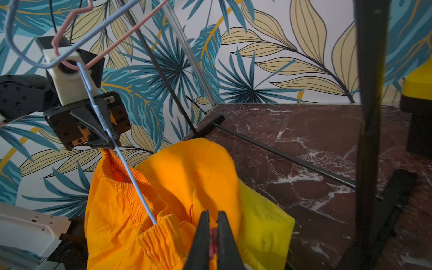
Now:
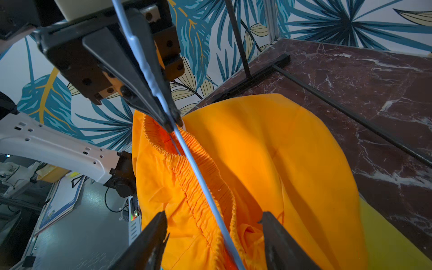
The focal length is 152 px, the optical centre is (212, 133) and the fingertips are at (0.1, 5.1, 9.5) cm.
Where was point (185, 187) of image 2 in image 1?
[131, 208]
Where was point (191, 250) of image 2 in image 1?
[129, 250]
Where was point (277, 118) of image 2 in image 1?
[198, 152]
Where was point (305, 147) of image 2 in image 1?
[212, 165]
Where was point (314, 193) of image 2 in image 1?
[216, 191]
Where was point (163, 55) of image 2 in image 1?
[116, 119]
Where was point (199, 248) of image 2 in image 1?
[136, 245]
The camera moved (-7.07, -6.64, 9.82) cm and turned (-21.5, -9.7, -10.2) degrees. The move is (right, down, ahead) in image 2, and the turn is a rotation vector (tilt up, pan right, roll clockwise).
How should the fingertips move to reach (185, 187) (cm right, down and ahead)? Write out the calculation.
Same point in image 1: (131, 208)
Lens distortion: small
With the camera's turn undone = (131, 208) rotated by (21.5, 9.7, 10.2) degrees = (161, 132)
Parallax in y = 132 - 187 = -55 px
Pixels from centre = 132 - 133 = -1 px
Depth = (focal length · move down - pixels from centre · move ahead) / parallax = (152 · (-6.64) - (-1) · 9.82) / (-55) = (-1009.28 - (-9.82)) / (-55) = -999.46 / (-55) = 18.2 cm
Right of the camera ≈ -3.2 cm
Down from the camera ≈ 6.0 cm
From the fingertips = (right, down, depth) - fingertips = (-3.2, 6.0, 18.2) - (0.1, 5.1, 9.5) = (-3.3, 0.9, 8.7) cm
Between the fingers? no
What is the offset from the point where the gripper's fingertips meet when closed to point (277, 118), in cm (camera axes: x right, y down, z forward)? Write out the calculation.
Same point in image 1: (198, 152)
Lens distortion: small
With the camera's turn undone = (198, 152) rotated by (21.5, 9.7, 10.2) degrees = (226, 94)
Parallax in x = 226 - 277 = -51 px
Pixels from centre = 226 - 212 = 14 px
Depth = (focal length · move right - pixels from centre · move ahead) / parallax = (152 · (-7.07) - 14 · 9.82) / (-51) = (-1074.64 - 137.48) / (-51) = -1212.12 / (-51) = 23.8 cm
Right of the camera ≈ 10.2 cm
Down from the camera ≈ -2.1 cm
From the fingertips = (right, down, depth) - fingertips = (10.2, -2.1, 23.8) - (0.1, 5.1, 9.5) = (10.1, -7.2, 14.3) cm
Between the fingers? no
